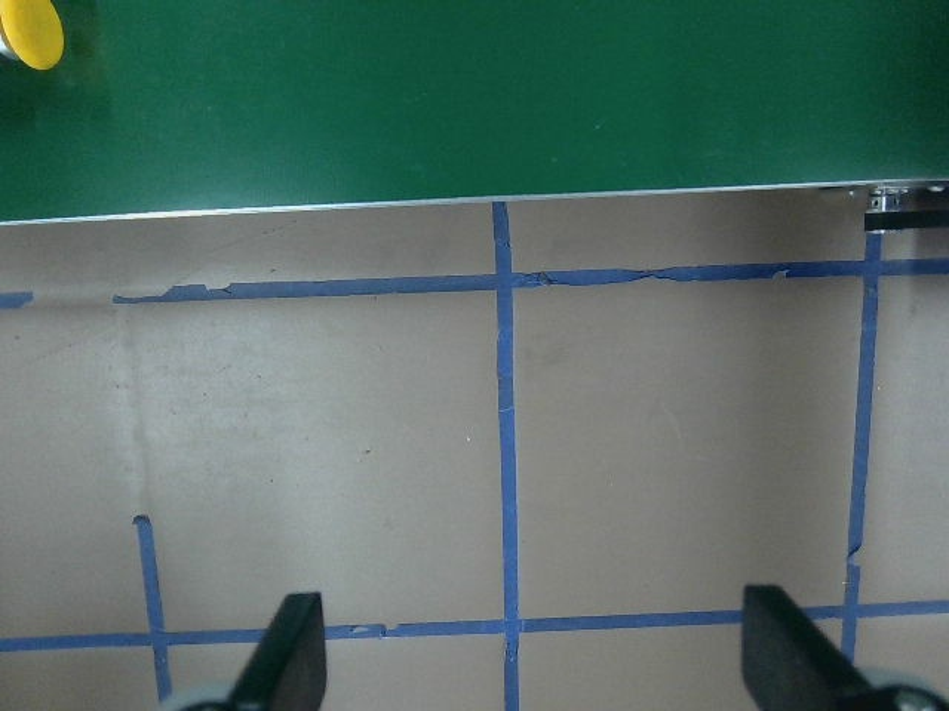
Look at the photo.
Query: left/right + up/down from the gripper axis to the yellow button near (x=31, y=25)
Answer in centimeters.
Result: Left by 22.5 cm, then up by 19.6 cm
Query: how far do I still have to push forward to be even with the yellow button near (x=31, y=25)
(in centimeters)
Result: About 18.7 cm
